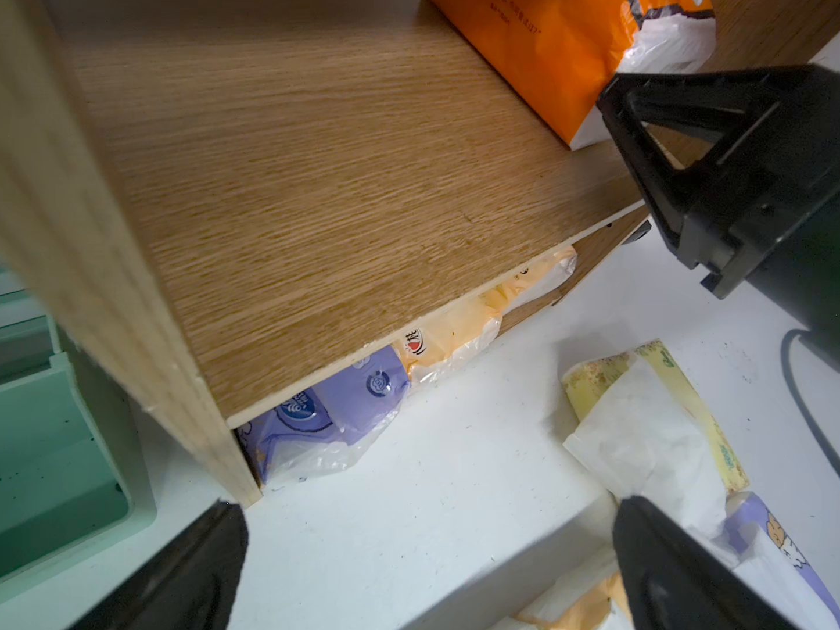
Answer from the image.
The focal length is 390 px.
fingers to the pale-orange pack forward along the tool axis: 17.3 cm
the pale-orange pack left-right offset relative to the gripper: Right: 6.7 cm
